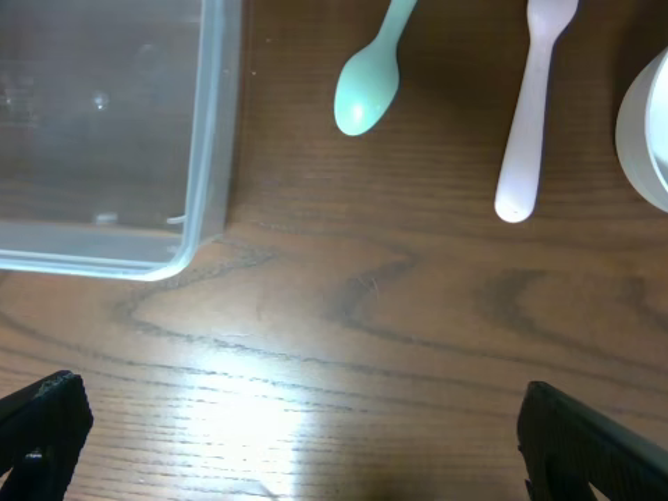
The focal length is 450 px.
In an unaltered print of this photo, which half, right or left, should you tell a friend to check for the part of the container at column 45, row 106?
Options: left | right
=> left
Because of the container at column 45, row 106, which side of the frame is the safe lane, right or left?
Options: left | right
=> right
